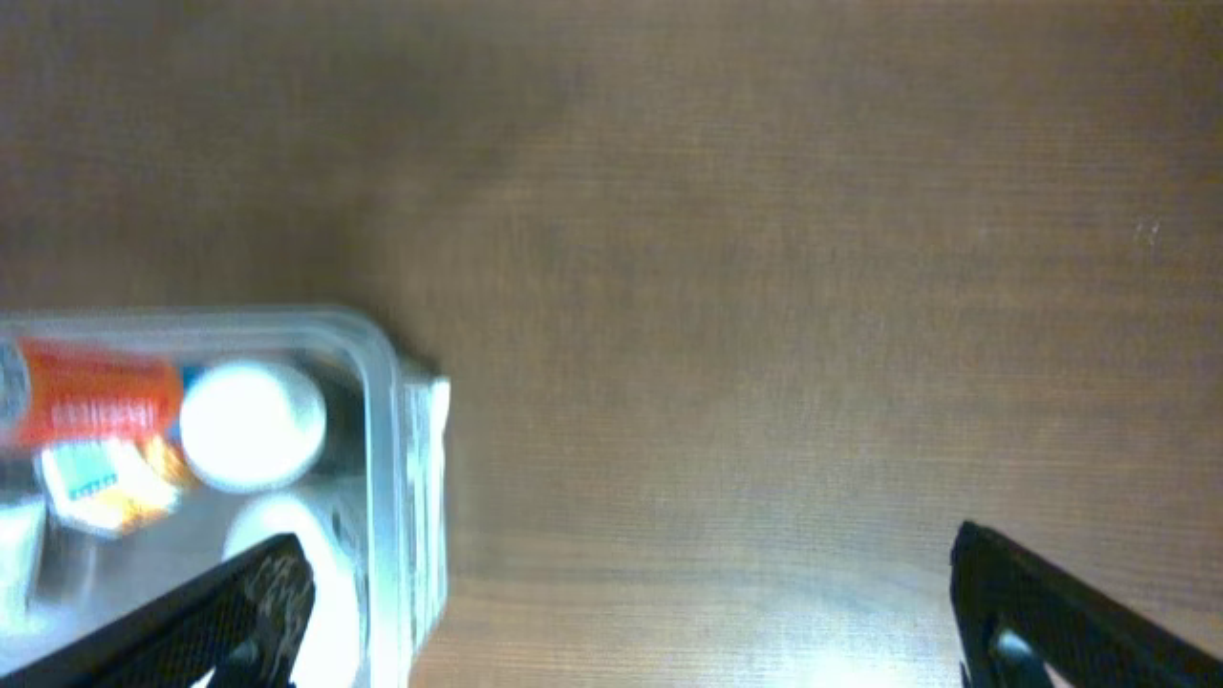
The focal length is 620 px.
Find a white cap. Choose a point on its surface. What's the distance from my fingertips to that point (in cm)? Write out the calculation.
Where the fingertips would meet: at (604, 570), depth ≈ 9.5 cm
White cap: at (253, 417), depth ≈ 15.6 cm
Forward = object depth - fingertip depth = 15.6 - 9.5 = 6.1 cm
Right of the fingertips ≈ -8.9 cm
Down from the fingertips ≈ -1.6 cm
Straight-line distance = √(forward² + right² + down²) = √(6.1² + (-8.9)² + (-1.6)²) = 10.9 cm
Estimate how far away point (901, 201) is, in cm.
28.0
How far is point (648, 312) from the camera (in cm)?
27.6
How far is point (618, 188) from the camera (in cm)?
28.0
